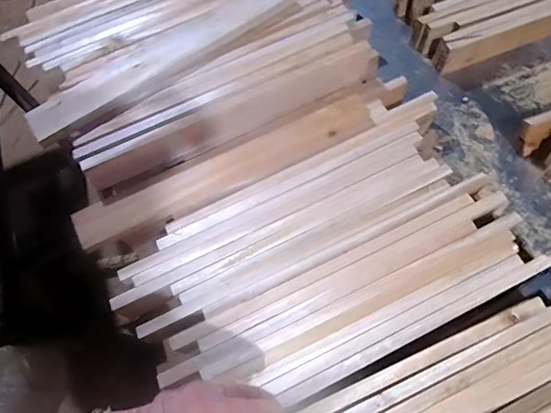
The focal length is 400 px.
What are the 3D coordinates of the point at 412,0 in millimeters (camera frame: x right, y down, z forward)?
(284, -424, 822)

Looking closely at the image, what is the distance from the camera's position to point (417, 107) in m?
0.700

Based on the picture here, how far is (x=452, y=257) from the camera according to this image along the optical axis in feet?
1.923

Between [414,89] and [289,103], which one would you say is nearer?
[289,103]

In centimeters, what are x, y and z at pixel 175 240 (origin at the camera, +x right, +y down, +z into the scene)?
(-15.8, 5.5, 63.3)

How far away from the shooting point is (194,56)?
27.19 inches

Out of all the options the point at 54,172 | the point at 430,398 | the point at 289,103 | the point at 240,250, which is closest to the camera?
the point at 430,398

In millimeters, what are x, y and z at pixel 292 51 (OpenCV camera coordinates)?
(30, -268, 694)

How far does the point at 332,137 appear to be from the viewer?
68.2 centimetres

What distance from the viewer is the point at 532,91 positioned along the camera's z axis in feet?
2.569

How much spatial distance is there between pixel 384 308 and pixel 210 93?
44.1cm

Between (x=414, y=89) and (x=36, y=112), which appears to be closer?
(x=36, y=112)

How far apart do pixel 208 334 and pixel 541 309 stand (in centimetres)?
46.8

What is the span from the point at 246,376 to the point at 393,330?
214mm

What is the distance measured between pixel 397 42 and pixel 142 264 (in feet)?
2.256

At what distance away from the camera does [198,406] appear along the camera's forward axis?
379mm

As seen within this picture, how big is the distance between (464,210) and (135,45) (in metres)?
0.626

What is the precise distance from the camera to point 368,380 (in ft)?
1.718

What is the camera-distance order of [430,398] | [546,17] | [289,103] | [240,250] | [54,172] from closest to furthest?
[430,398] < [240,250] < [289,103] < [546,17] < [54,172]

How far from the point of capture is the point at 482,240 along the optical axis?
0.595 m

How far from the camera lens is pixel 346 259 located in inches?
23.43

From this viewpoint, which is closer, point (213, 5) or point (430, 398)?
point (430, 398)

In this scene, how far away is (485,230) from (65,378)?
1065 mm
